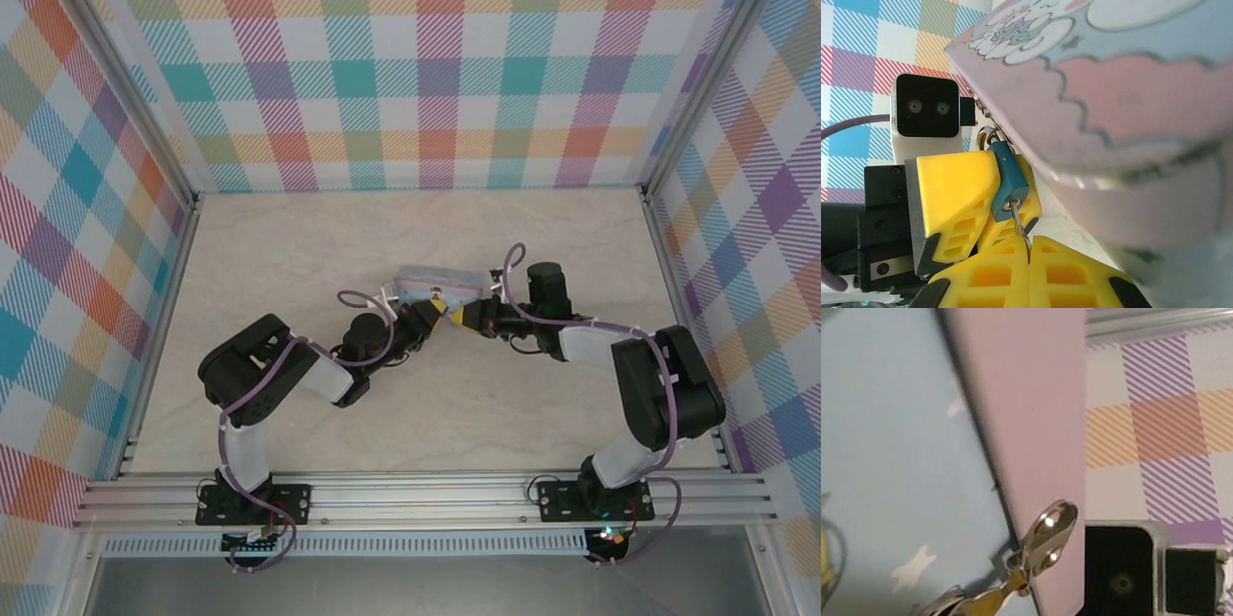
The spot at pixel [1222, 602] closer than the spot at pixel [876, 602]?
No.

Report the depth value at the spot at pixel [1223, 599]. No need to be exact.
18cm.

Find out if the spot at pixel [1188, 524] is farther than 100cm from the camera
No.

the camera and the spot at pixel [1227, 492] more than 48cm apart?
Yes.

